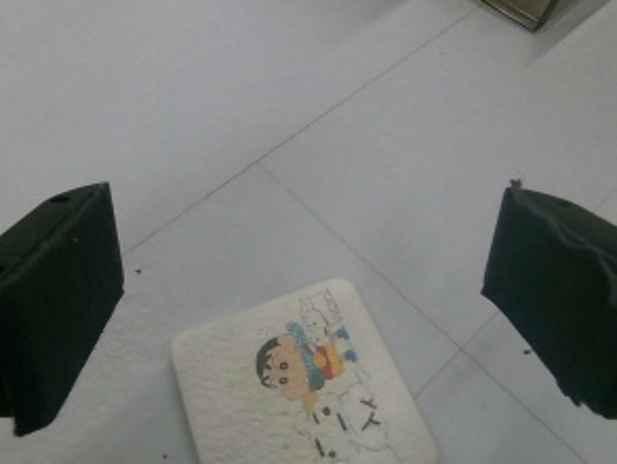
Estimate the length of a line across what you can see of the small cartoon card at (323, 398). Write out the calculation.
Actual size ≈ 5.8 cm
Edge pixels: (196, 445), (396, 372)
Size in pixels = √((396 − 196)² + (445 − 372)²) = 213 px
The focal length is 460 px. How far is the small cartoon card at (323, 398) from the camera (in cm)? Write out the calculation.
Depth = focal length × actual size / size in pixels = 460 × 5.8 / 213 = 12.5 cm
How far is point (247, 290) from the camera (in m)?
0.146
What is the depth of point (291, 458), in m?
0.118
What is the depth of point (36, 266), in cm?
7.1
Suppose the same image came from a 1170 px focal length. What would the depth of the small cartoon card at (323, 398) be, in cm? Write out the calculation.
Depth = focal length × actual size / size in pixels = 1170 × 5.8 / 213 = 31.9 cm
